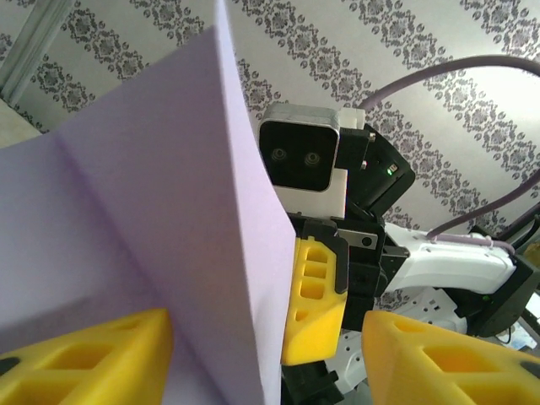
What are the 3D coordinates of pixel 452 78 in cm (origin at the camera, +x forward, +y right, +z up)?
(63.9, 36.6, 24.6)

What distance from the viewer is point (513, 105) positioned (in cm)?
64.1

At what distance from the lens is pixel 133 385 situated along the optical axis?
7.0 centimetres

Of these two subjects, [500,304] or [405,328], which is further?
[500,304]

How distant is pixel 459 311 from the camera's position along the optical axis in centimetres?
42.9

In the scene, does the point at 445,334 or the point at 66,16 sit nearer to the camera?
the point at 445,334

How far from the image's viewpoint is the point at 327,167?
0.598 ft

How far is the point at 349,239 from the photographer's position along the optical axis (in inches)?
8.12

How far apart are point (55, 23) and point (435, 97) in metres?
0.781

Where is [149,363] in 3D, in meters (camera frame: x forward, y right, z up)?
(0.079, -0.027, -0.038)

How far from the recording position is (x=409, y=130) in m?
0.672

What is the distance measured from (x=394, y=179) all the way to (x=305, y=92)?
18.03 inches

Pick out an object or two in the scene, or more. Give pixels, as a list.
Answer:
- sheet [143, 219]

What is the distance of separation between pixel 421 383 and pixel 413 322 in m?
0.023

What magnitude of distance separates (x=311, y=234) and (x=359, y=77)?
22.32 inches

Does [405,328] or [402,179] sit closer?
[405,328]

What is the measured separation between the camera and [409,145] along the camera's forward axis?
0.681 metres

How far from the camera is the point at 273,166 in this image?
188 millimetres
